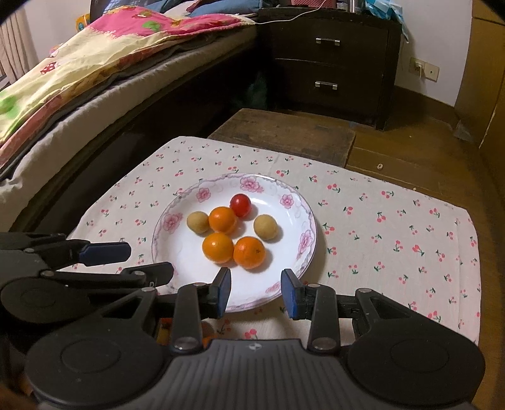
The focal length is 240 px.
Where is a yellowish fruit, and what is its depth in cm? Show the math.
Pixel: (265, 225)
Endpoints: (256, 217), (275, 236)
Size in the image = sqrt((275 - 256)^2 + (236 - 217)^2) = 27 px
True size: about 3.0 cm
Depth = focal length * true size / size in the image = 240 * 3.0 / 27 = 26.7 cm
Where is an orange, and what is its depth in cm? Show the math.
Pixel: (249, 252)
Endpoints: (234, 249), (265, 256)
Size in the image = sqrt((265 - 234)^2 + (256 - 249)^2) = 32 px
True size: about 3.2 cm
Depth = focal length * true size / size in the image = 240 * 3.2 / 32 = 24.0 cm
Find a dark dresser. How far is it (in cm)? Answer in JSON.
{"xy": [332, 61], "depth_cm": 73.2}
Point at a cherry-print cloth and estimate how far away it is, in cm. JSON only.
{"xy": [404, 244], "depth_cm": 25.2}
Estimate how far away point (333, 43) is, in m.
0.666
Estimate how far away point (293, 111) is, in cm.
97.9
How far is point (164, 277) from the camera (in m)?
0.174
